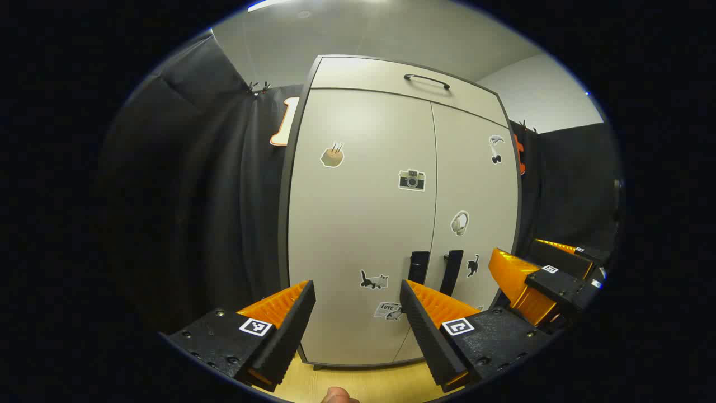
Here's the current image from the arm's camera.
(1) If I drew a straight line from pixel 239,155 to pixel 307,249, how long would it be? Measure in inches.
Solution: About 26.5 inches
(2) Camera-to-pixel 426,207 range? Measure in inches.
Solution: About 11.5 inches
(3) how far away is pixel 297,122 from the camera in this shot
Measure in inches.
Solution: About 11.1 inches
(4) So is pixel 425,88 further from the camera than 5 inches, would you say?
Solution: Yes
